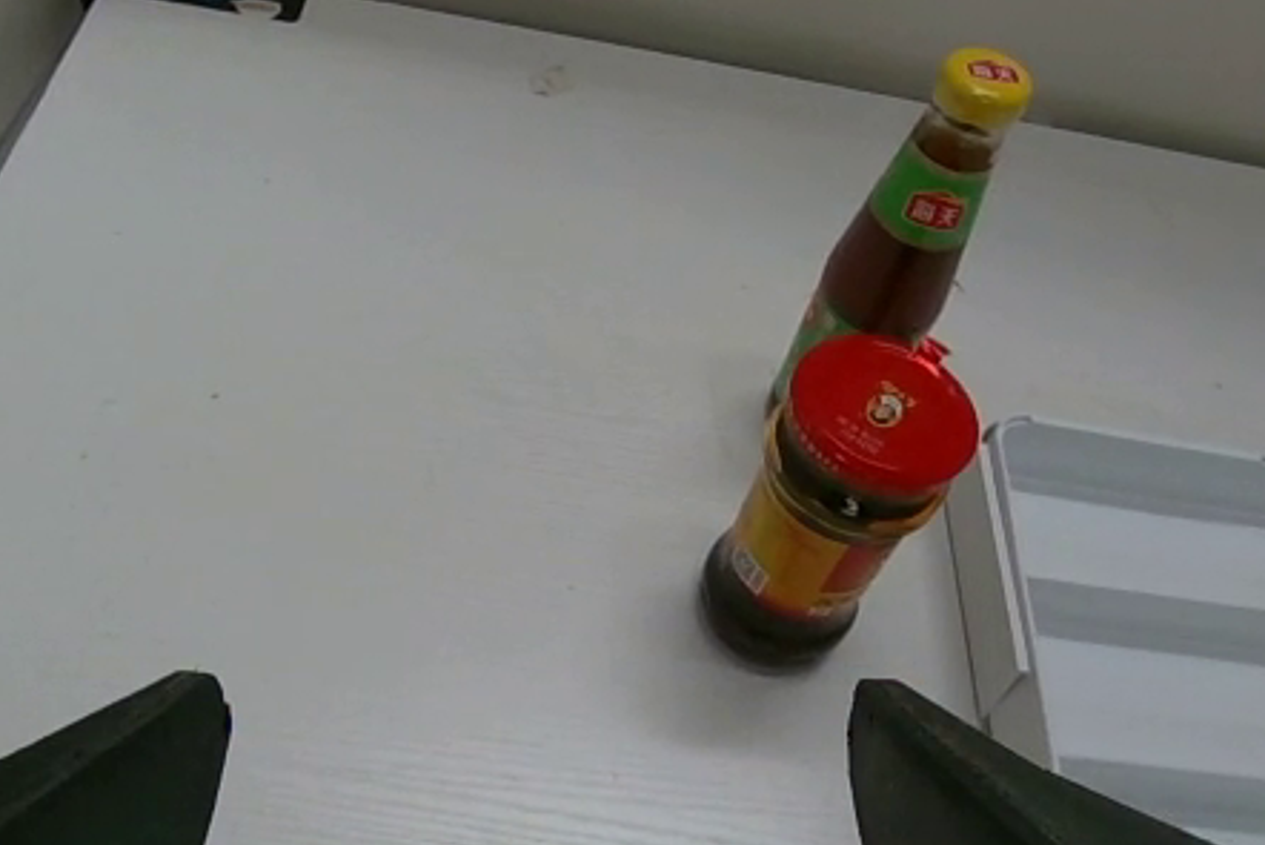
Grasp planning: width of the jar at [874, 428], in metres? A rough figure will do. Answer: Somewhere near 0.05 metres.
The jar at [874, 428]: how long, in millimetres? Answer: Maybe 142 millimetres.
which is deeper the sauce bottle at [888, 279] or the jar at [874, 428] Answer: It's the sauce bottle.
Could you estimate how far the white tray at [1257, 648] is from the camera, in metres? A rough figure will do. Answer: Around 0.50 metres.
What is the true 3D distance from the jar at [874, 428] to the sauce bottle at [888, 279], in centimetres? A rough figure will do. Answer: About 11 centimetres.
